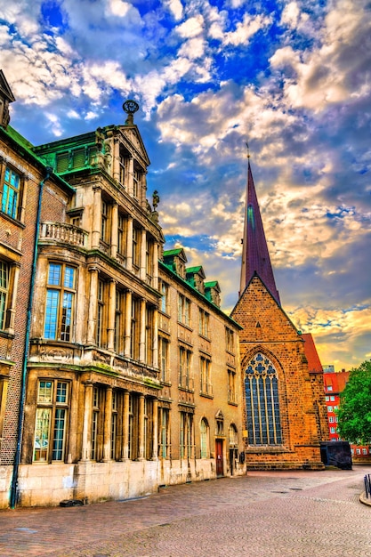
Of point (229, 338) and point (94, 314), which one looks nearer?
point (94, 314)

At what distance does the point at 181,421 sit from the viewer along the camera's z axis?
96.5 feet

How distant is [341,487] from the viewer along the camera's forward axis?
26672 millimetres

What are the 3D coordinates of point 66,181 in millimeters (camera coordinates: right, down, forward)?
(-5036, -4115, 21406)

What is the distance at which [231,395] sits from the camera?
129 feet

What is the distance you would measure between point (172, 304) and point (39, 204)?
42.4 ft

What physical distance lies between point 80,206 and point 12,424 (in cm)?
907

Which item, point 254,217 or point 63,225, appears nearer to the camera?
point 63,225

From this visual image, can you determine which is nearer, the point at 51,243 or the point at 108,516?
the point at 108,516

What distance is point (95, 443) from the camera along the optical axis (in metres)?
18.8

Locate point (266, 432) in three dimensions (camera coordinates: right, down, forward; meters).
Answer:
(8.05, 15.35, 50.41)

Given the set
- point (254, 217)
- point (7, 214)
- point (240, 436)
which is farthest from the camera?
point (254, 217)

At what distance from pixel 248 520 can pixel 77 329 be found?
29.8 ft

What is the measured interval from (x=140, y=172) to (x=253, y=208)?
5003 centimetres

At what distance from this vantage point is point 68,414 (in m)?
17.8

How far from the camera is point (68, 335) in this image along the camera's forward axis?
18.7 metres

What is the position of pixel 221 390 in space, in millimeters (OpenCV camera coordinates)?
(2661, 8146, 36969)

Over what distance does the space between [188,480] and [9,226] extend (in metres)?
18.5

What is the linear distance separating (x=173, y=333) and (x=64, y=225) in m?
12.4

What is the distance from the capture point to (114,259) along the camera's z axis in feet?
68.7

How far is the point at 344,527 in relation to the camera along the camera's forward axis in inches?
484

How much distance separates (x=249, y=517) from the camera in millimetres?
14023

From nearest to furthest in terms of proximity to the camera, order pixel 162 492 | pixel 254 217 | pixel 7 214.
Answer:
pixel 7 214 < pixel 162 492 < pixel 254 217
